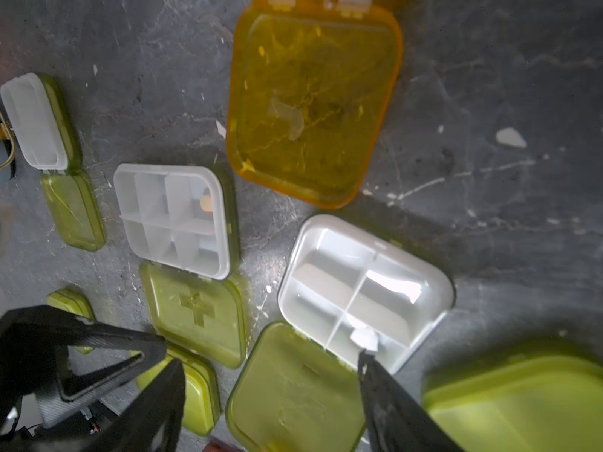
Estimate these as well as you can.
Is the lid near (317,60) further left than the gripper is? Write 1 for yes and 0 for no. 0
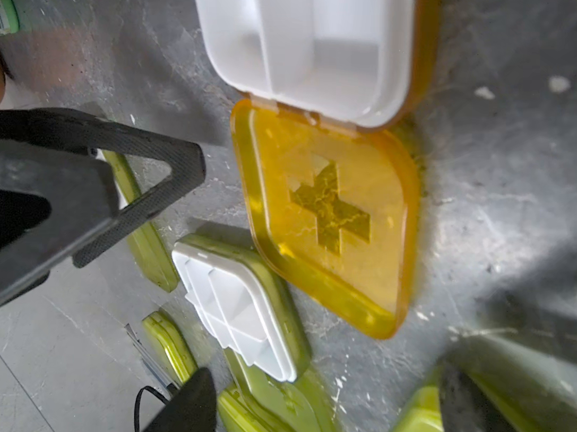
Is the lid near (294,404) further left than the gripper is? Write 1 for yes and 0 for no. 1
